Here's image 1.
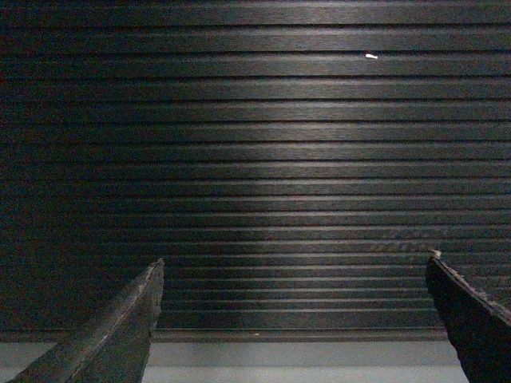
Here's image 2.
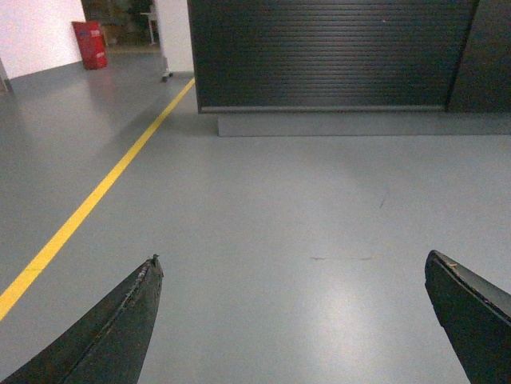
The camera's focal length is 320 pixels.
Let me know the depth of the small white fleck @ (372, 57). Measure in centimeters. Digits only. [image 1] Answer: 30.2
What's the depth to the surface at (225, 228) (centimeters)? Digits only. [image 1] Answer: 39.6
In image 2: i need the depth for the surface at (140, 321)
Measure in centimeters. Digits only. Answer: 8.5
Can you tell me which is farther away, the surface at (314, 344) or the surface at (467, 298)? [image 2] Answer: surface at (314, 344)
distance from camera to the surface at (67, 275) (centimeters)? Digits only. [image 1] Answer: 42.3
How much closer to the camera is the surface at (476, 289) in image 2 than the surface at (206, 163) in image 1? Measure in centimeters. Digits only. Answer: 27.2
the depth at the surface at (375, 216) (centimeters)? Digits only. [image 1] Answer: 38.8
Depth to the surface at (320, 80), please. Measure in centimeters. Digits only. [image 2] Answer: 172.0
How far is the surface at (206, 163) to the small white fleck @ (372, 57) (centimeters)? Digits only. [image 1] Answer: 19.7
